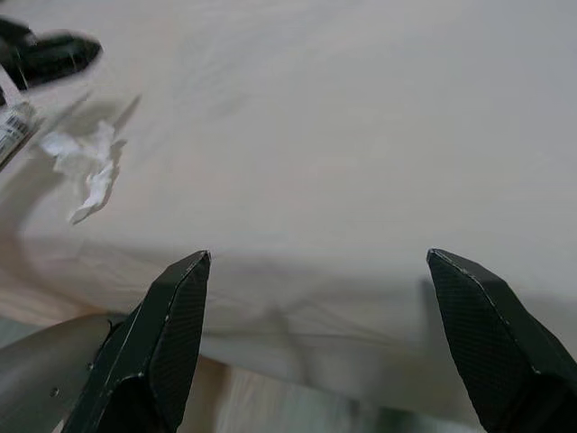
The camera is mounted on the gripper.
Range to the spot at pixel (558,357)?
2.6 in
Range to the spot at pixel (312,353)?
7.8 in
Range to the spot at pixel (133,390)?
2.5 in
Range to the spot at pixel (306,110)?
8.1 in
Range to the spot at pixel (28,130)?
12.2 in
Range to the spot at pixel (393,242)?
5.6 in
